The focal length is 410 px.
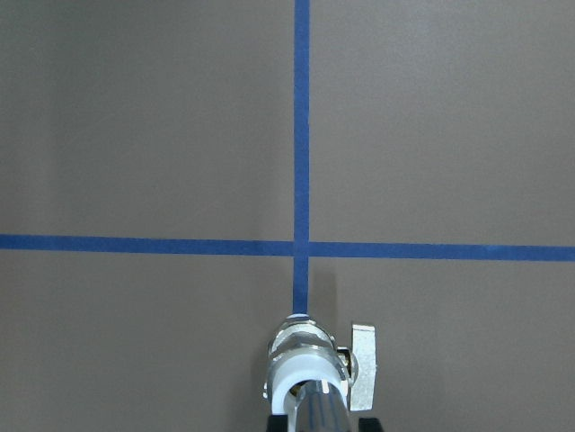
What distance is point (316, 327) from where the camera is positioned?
0.806 feet

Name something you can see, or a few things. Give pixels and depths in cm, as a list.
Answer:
- shiny pipe (316, 412): 15.6 cm
- PPR valve (303, 376): 18.4 cm

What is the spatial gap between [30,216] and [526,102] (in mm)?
338

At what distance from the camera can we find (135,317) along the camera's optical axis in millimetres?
278

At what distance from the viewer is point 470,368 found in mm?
275

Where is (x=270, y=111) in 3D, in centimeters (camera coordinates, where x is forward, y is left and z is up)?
(27.5, 1.1, 6.8)

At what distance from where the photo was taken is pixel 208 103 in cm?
27.5

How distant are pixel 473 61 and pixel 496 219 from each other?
0.343 ft

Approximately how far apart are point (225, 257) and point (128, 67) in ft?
0.47

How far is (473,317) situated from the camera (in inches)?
10.81

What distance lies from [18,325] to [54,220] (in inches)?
2.97

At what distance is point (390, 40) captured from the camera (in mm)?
273

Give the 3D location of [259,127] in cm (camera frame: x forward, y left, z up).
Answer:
(27.5, 1.9, 5.8)

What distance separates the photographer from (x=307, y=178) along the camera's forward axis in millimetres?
275

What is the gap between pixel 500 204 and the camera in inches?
10.76
